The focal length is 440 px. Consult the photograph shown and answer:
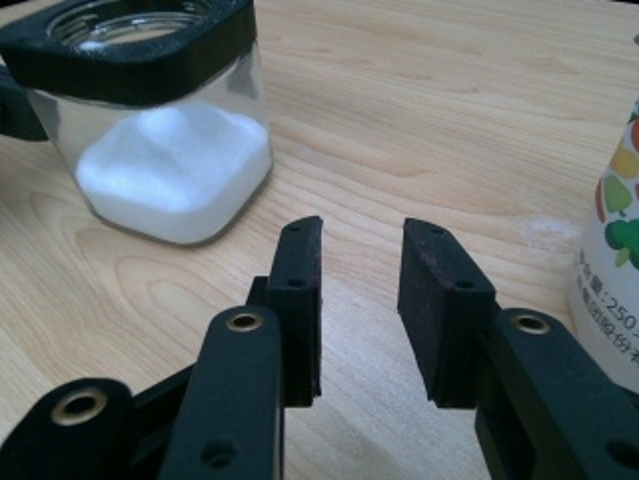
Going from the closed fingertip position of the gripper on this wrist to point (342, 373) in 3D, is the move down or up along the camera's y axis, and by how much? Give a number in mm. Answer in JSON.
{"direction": "down", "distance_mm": 37}

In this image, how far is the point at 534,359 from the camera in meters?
0.061

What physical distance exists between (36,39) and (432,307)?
147 millimetres

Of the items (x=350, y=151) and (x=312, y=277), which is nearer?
(x=312, y=277)

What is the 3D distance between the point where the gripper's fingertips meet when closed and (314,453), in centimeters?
5.7

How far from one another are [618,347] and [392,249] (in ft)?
0.277

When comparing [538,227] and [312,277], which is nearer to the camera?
[312,277]

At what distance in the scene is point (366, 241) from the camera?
0.607ft

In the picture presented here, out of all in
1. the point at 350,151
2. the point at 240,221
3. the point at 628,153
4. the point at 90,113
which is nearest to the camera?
the point at 628,153

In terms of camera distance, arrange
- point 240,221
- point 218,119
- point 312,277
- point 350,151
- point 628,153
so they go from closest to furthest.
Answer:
point 312,277 < point 628,153 < point 218,119 < point 240,221 < point 350,151

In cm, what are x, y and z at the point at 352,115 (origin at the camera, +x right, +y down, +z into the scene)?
(2.0, -7.5, 26.1)

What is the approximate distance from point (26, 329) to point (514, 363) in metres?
0.167

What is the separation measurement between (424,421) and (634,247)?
0.076 meters

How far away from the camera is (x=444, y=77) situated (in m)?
0.293

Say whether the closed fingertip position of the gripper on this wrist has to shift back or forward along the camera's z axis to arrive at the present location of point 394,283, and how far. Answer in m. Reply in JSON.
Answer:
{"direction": "forward", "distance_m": 0.056}

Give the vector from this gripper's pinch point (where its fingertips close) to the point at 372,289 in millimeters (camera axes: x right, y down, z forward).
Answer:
(10, 12, 54)

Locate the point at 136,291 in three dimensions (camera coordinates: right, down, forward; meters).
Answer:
(-0.071, 0.020, 0.171)

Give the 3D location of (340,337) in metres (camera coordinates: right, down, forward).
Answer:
(0.007, 0.034, 0.152)

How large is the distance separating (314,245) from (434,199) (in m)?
0.125

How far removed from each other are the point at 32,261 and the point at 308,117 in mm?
160

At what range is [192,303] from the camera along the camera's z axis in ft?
0.542

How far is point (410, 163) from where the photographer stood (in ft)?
0.734

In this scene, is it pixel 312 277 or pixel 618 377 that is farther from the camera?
pixel 618 377

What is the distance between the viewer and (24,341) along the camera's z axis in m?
0.156

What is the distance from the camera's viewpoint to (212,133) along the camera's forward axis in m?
0.167

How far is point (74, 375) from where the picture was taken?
146 mm

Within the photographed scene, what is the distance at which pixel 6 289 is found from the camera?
174 mm
